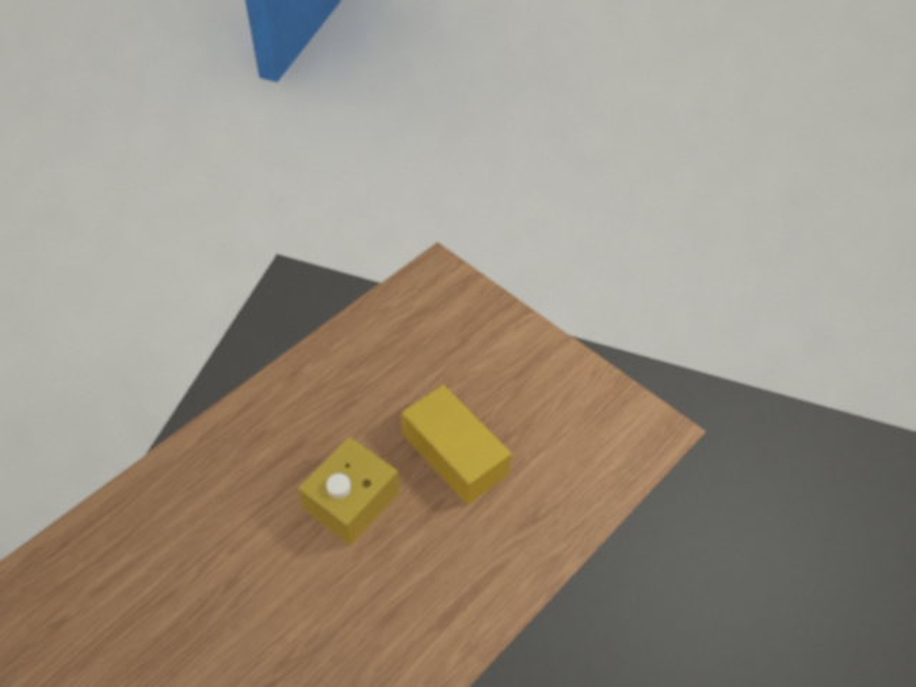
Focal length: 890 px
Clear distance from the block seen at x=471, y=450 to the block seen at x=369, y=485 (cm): 4.2 cm
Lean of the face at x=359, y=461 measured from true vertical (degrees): 90°
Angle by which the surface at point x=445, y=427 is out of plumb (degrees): 90°
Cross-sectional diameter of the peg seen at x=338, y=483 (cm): 2.0 cm
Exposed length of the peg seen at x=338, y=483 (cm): 0.8 cm
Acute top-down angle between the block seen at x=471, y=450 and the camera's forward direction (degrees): 41°
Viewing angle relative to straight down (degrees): 38°
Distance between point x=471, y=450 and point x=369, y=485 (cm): 9.9 cm
